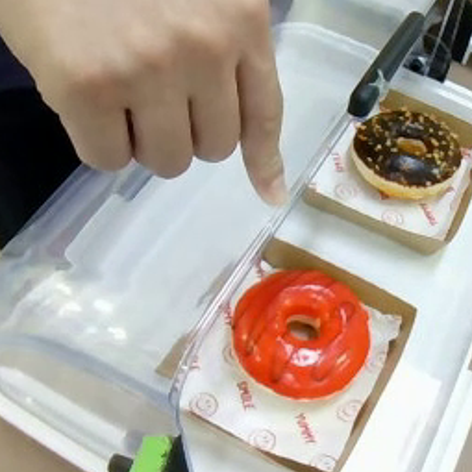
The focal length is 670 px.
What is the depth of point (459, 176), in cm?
56.3
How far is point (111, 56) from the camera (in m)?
0.214
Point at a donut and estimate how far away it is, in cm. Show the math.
Location: (302, 326)
Opposite edges: (234, 335), (369, 335)
Apparent span = 369 − 234 = 135 px
True span ≈ 8.8 cm
Depth = focal length × true span ÷ apparent span = 670 × 8.8 ÷ 135 = 43.7 cm
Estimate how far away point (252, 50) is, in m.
0.238
